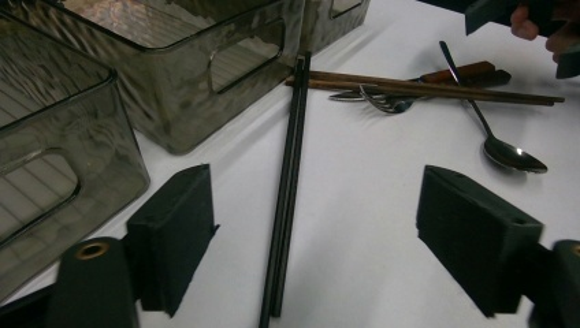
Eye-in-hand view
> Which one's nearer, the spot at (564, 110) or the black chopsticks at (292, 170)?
black chopsticks at (292, 170)
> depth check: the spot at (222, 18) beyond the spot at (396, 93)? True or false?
true
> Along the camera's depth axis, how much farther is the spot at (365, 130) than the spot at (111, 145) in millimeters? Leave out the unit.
100
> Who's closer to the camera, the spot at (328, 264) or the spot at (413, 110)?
spot at (328, 264)
